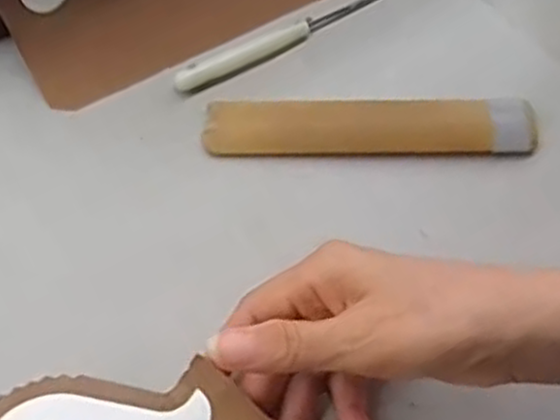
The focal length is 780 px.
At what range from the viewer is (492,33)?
448 millimetres

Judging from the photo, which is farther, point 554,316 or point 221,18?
point 221,18

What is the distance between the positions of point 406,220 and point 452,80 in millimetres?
91

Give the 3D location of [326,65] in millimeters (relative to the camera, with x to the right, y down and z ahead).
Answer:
(26, -81, 436)

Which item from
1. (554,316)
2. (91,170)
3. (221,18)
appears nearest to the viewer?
(554,316)

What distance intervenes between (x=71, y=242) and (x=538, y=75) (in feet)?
0.880

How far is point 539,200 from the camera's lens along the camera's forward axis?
0.406 m

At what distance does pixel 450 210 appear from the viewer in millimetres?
402

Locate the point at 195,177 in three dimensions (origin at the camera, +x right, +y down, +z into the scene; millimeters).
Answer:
(-43, -17, 397)

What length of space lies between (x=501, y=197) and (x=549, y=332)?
0.130 metres

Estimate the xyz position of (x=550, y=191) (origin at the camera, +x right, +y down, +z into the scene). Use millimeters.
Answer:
(140, -10, 407)

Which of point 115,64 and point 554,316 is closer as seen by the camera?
point 554,316

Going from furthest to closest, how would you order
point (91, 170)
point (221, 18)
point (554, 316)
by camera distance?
point (221, 18)
point (91, 170)
point (554, 316)

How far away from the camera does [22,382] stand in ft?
1.150

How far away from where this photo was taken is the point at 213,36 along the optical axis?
17.49 inches

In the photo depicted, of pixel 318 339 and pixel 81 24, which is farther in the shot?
pixel 81 24

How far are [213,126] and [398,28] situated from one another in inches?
5.04

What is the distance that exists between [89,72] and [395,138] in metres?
0.167

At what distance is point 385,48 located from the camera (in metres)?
0.445

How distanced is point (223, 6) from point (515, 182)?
189mm

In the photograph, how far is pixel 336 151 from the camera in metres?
0.406

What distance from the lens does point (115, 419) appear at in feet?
1.122

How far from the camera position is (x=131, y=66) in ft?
1.393
